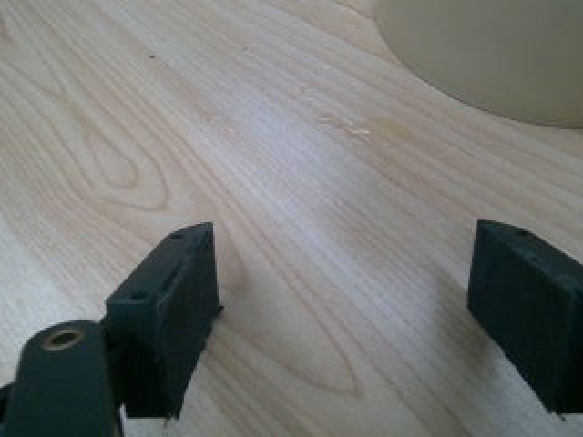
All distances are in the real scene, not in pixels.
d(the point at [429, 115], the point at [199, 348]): 109 millimeters.
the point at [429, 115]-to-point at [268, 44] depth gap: 23 millimeters.
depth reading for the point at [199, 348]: 78 millimeters.
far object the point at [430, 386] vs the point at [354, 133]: The point at [354, 133].
